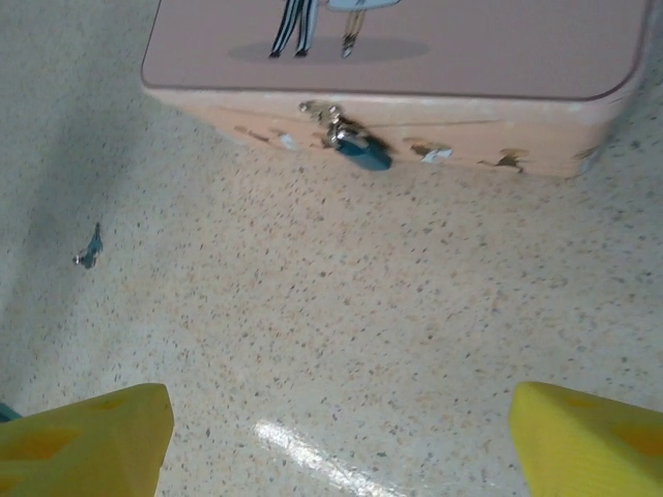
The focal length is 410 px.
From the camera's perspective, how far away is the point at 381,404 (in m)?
0.234

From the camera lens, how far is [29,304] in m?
0.382

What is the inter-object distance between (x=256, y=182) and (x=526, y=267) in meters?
0.186

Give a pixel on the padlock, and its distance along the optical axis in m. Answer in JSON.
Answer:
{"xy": [357, 148], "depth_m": 0.217}

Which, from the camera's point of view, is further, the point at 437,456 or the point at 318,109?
the point at 437,456

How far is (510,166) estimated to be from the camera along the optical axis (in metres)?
0.213

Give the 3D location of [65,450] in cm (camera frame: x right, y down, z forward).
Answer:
(-4.3, 3.2, 6.4)

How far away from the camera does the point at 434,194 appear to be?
23.9cm

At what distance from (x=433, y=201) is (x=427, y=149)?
34mm

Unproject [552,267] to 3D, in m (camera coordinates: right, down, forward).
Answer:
(0.113, 0.008, 0.208)

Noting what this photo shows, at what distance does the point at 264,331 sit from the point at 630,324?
0.205 m

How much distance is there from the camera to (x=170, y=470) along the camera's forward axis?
0.287 metres

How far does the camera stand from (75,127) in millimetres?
393

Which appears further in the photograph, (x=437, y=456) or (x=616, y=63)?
(x=437, y=456)

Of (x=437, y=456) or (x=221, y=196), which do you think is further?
(x=221, y=196)

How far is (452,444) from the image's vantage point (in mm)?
215

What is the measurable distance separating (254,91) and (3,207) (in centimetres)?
38.7

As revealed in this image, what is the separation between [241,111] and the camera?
223mm
